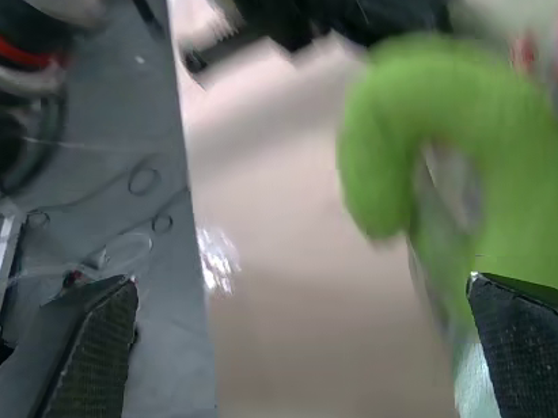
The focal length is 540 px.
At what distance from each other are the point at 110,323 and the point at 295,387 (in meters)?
0.185

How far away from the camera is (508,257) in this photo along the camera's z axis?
0.125 metres

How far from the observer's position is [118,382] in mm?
89

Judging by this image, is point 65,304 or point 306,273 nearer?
point 65,304

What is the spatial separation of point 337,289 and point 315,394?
0.058 m

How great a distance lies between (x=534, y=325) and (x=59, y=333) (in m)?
0.069

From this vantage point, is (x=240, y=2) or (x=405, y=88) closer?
(x=405, y=88)

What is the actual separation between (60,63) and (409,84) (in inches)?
8.48

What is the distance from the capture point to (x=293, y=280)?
0.976 feet

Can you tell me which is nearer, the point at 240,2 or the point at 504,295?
the point at 504,295

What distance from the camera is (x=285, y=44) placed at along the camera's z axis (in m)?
0.198

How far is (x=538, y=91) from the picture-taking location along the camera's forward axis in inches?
4.95

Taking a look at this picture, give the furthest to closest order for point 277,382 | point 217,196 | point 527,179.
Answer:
point 217,196, point 277,382, point 527,179

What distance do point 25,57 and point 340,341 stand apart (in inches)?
8.18

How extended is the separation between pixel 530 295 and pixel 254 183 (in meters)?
0.283

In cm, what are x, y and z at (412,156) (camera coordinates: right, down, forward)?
(3.2, -1.3, 13.4)

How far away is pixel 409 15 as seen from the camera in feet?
0.522

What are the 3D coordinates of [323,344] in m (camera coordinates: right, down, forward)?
(0.022, 0.067, 0.265)

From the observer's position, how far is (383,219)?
0.137 meters

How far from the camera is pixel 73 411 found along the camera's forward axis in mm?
66

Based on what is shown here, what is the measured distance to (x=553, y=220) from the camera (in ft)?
0.403

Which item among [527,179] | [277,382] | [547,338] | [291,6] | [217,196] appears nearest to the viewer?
[547,338]

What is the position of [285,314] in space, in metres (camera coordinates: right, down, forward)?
(0.003, 0.056, 0.284)
